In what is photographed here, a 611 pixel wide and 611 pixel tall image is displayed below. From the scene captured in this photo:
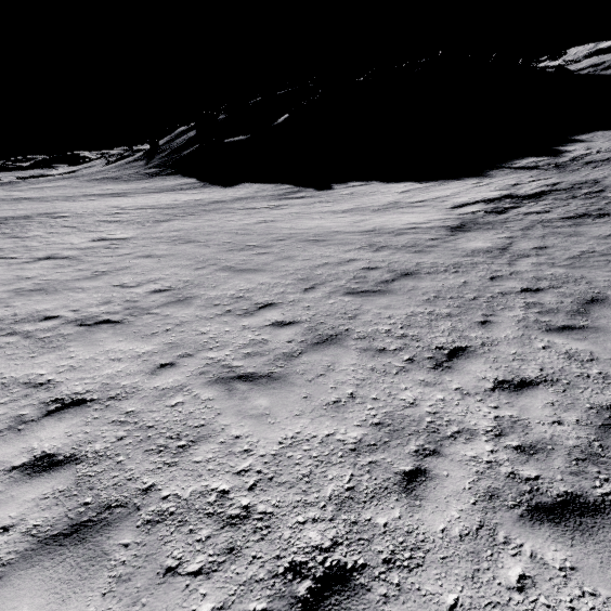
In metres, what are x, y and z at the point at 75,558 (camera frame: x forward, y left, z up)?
(2.96, 1.90, -2.09)

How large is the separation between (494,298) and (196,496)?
280 inches

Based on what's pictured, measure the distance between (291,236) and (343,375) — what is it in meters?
10.2

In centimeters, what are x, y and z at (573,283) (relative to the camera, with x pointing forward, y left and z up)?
(814, -647, 55)

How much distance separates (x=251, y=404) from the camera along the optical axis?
476cm

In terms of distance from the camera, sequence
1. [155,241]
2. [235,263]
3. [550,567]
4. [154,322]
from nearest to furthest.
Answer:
1. [550,567]
2. [154,322]
3. [235,263]
4. [155,241]

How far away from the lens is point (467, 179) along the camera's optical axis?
24603mm

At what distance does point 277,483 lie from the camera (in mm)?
3552

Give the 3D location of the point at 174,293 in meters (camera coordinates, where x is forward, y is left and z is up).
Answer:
(9.06, 3.36, 0.34)

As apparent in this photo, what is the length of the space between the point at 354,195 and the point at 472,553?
24702mm

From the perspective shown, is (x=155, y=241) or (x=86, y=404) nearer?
(x=86, y=404)

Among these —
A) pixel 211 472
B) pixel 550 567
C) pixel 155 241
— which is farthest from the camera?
pixel 155 241

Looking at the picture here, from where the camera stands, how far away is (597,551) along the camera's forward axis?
2797 mm

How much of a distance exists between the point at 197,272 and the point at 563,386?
932cm

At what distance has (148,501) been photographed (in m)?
3.44

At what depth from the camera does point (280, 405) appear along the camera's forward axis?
472 centimetres

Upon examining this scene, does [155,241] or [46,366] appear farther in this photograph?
[155,241]

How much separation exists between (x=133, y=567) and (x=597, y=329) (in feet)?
25.1

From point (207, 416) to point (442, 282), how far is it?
6.71 m

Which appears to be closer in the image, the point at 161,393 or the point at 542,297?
the point at 161,393

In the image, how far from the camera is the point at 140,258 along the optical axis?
41.1 ft

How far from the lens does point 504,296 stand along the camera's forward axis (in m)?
7.75

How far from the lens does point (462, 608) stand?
249 centimetres
